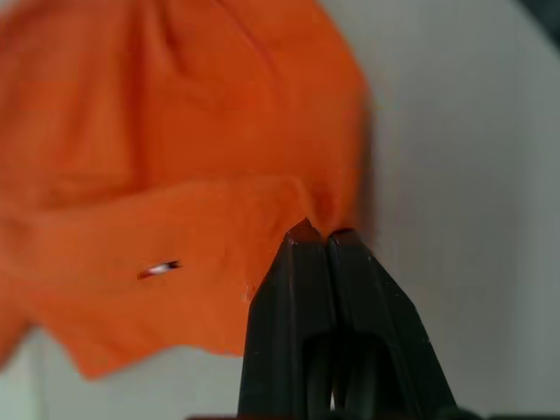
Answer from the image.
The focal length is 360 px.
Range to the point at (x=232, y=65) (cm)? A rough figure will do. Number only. 18
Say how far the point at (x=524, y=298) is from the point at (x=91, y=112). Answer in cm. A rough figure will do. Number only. 22
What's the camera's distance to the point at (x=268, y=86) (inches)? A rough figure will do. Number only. 7
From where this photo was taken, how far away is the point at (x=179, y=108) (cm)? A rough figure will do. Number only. 18
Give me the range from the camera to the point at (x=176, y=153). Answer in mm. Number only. 178
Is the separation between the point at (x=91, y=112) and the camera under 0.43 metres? yes
